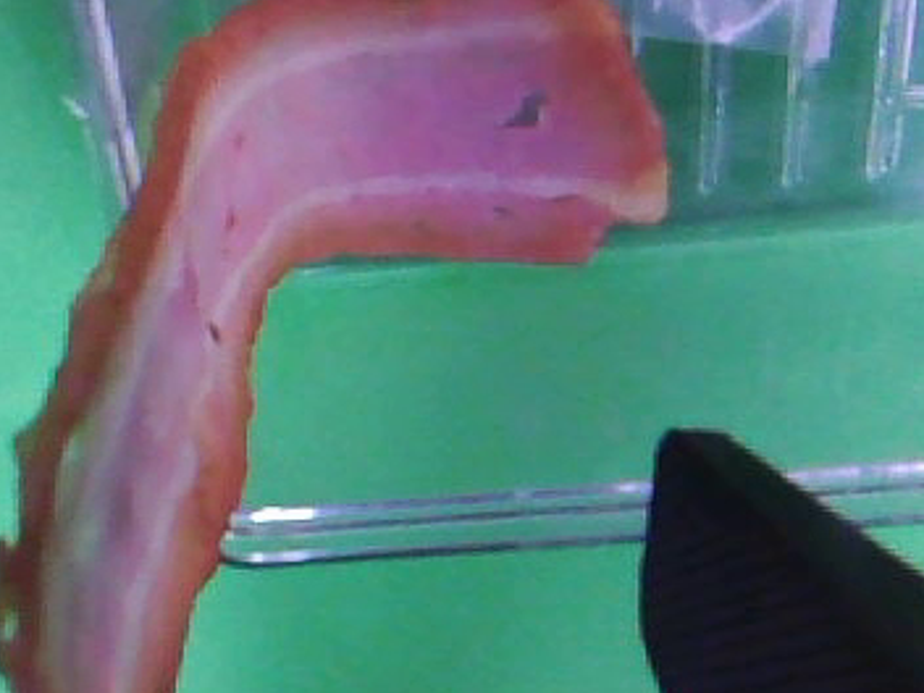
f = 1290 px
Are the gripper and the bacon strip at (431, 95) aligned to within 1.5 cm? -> No
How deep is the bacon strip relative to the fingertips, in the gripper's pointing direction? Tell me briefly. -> Around 6.1 cm to go.
